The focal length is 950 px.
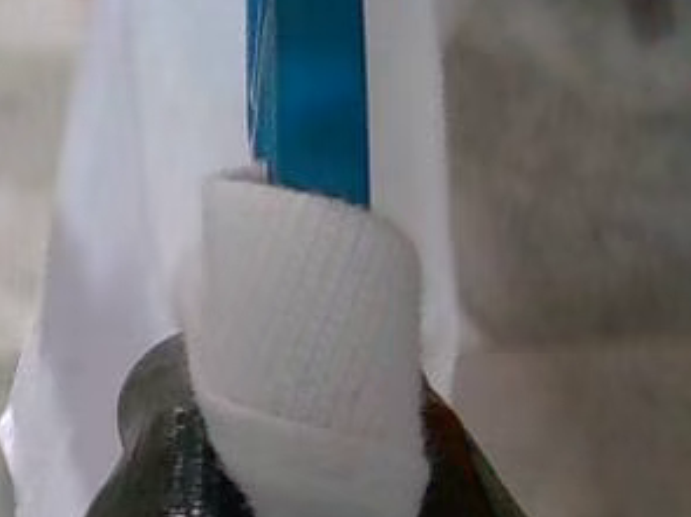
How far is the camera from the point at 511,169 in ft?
2.742

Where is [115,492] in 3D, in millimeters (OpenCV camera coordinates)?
(-15, 16, 61)

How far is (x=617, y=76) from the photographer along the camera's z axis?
0.887 meters

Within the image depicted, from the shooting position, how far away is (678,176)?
0.869 metres

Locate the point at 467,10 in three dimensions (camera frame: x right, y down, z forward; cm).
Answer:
(10.3, -21.5, 88.0)

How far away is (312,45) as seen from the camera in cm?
8.1

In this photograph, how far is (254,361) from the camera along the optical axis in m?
0.062

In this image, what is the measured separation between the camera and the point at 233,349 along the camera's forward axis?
2.45 inches

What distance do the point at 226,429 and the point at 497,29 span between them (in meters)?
0.856

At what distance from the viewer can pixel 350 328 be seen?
63 mm

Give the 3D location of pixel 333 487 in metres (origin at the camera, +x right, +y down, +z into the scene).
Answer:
(-0.001, 0.015, 0.060)

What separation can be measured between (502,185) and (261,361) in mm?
781

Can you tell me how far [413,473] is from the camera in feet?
0.203

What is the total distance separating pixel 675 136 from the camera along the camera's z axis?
34.63 inches
